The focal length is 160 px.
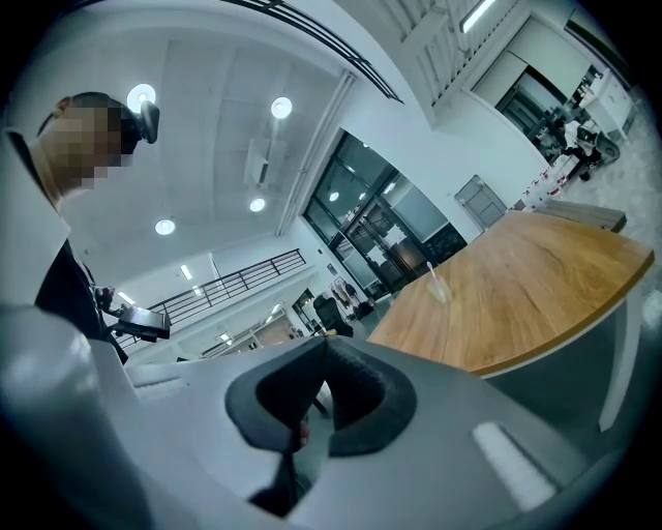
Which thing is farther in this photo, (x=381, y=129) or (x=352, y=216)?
(x=352, y=216)

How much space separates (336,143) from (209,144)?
10.147 feet

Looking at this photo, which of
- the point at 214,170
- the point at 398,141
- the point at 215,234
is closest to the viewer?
the point at 398,141

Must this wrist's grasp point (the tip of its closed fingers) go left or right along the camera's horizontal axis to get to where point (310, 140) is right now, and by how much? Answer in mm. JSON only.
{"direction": "left", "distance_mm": 499}

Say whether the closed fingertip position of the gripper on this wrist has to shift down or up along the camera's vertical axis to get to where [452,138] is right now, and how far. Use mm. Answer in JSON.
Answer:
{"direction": "up", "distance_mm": 2101}

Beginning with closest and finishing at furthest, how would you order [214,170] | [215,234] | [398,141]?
[398,141], [214,170], [215,234]

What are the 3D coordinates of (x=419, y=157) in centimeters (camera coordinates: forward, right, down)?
(235.6, 164.1, -188.0)

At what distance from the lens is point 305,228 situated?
507.7 centimetres

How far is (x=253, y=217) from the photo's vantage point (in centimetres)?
502.5

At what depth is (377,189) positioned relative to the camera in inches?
131.87

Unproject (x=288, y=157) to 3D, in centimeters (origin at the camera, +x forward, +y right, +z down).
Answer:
(386.9, -118.6, -286.6)

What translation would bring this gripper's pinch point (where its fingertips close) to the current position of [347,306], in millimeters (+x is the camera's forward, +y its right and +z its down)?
(4505, 512, 1373)

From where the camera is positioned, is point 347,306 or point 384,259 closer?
point 384,259

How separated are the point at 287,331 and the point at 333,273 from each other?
10.119ft

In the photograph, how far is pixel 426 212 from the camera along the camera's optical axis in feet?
9.330

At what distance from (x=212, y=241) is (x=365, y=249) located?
15.844ft

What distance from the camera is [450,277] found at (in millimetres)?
637

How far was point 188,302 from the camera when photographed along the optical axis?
3490 millimetres

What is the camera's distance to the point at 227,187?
3.702m

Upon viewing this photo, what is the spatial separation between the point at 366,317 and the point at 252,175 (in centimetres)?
464.3

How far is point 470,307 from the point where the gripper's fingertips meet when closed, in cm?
48.2

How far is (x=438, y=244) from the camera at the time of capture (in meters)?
2.675

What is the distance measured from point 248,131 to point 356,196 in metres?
3.158

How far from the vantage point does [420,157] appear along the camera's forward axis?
92.38 inches

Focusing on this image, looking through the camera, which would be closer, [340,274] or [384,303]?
[384,303]

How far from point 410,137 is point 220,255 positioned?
5.828 meters

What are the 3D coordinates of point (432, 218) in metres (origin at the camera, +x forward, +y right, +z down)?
(2.801, 2.084, -0.833)
